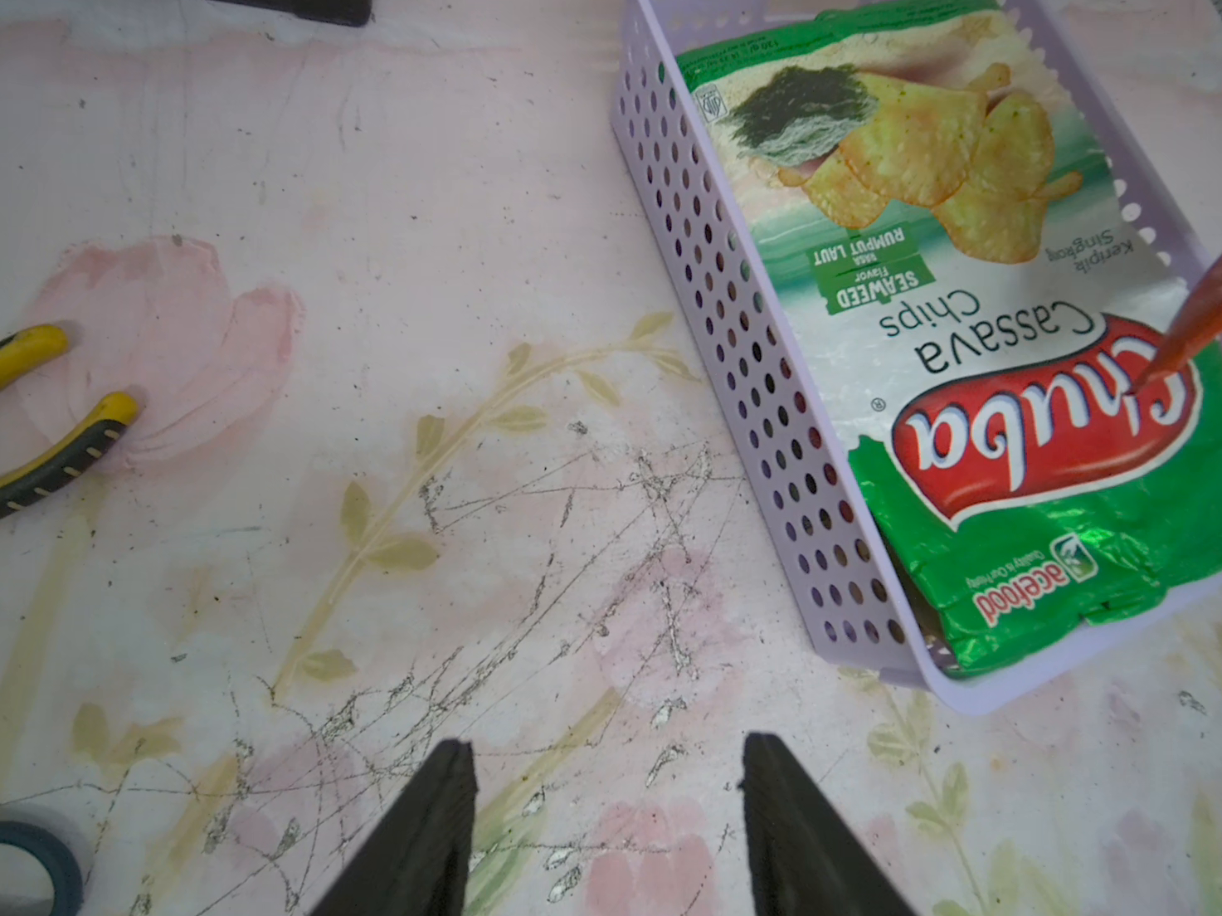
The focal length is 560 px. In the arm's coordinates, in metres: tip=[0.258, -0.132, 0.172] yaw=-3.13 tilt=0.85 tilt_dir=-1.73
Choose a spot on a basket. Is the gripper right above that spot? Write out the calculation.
Basket: pixel (688, 7)
Spot straight below the gripper: (542, 715)
Gap right in the picture ~ 0.060 m
Gap up in the picture ~ 0.327 m
Picture right, in the arm's axes = (cos(yaw), sin(yaw)) = (cos(-3.13), sin(-3.13)) = (-1.000, -0.012)
Picture up, in the arm's axes = (-sin(yaw), cos(yaw)) = (0.012, -1.000)
Move = gap right * picture right + gap up * picture up = 0.060 * (-1.000, -0.012) + 0.327 * (0.012, -1.000) = (-0.056, -0.328) m
Target = tip + move = (0.258, -0.132) + (-0.056, -0.328) = (0.202, -0.460) m
Length of the move = sqrt((-0.056)**2 + (-0.328)**2) = 0.333 m
Lined up (within 0.02 m)? 0.333 >= 0.02, so no
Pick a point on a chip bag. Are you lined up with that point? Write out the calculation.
Chip bag: pixel (981, 304)
Spot straight below the gripper: (542, 715)
Gap right in the picture ~ 0.176 m
Gap up in the picture ~ 0.154 m
Picture right, in the arm's axes = (cos(yaw), sin(yaw)) = (cos(-3.13), sin(-3.13)) = (-1.000, -0.012)
Picture up, in the arm's axes = (-sin(yaw), cos(yaw)) = (0.012, -1.000)
Move = gap right * picture right + gap up * picture up = 0.176 * (-1.000, -0.012) + 0.154 * (0.012, -1.000) = (-0.174, -0.156) m
Target = tip + move = (0.258, -0.132) + (-0.174, -0.156) = (0.084, -0.288) m
Length of the move = sqrt((-0.174)**2 + (-0.156)**2) = 0.234 m
Lined up (within 0.02 m)? 0.234 >= 0.02, so no
